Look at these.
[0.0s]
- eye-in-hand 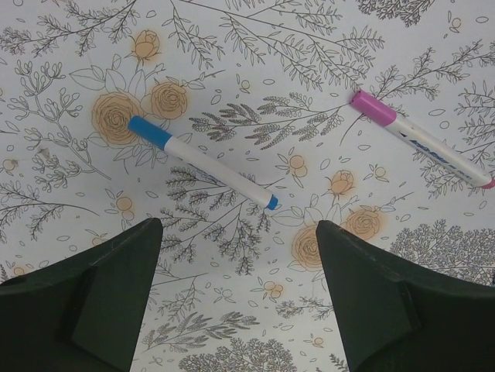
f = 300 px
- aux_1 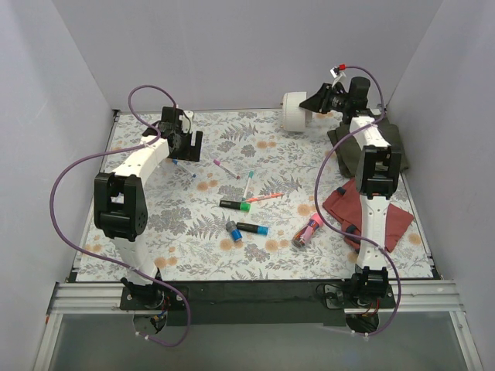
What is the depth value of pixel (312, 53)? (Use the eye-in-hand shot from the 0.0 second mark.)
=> I'd estimate 208 millimeters.
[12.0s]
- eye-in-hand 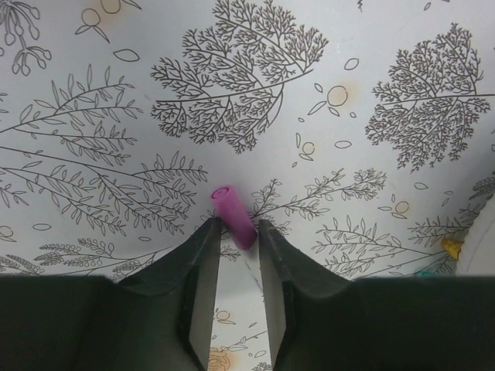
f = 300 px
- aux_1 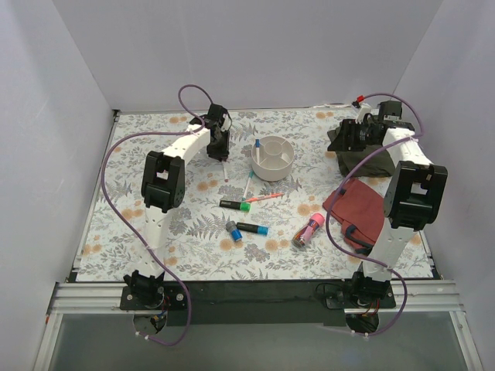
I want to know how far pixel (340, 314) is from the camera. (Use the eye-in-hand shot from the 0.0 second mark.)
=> Depth: 116 millimeters.
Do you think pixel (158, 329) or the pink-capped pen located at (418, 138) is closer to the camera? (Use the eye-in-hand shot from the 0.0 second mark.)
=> the pink-capped pen located at (418, 138)
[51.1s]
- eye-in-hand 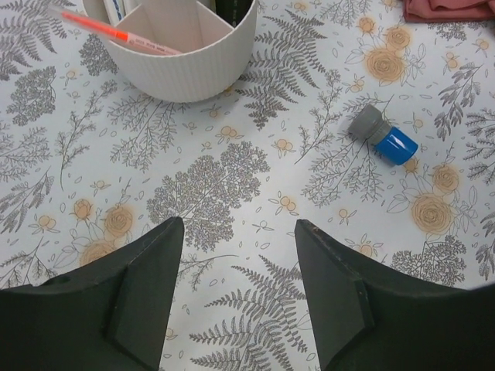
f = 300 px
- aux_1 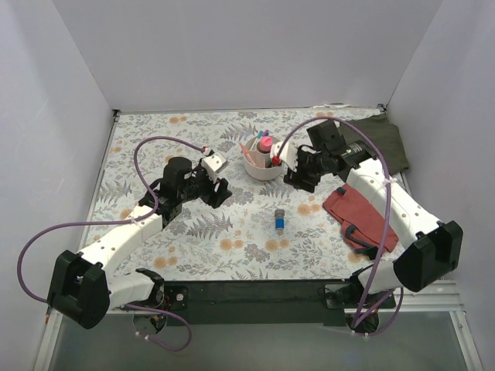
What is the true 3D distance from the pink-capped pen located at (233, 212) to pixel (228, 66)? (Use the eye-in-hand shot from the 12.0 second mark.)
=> ~65 millimeters
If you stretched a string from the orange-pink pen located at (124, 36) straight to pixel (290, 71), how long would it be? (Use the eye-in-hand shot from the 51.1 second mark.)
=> About 178 millimeters, straight-line.
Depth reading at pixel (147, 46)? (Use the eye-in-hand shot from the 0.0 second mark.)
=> Its depth is about 210 millimeters.
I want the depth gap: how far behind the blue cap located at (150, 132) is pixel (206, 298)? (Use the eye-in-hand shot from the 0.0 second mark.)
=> 45 millimeters behind.
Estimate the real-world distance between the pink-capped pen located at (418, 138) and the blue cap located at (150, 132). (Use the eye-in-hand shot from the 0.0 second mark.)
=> The distance is about 189 millimeters.
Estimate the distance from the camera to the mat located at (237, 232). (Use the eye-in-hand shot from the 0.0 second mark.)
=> I'd say 245 millimeters.
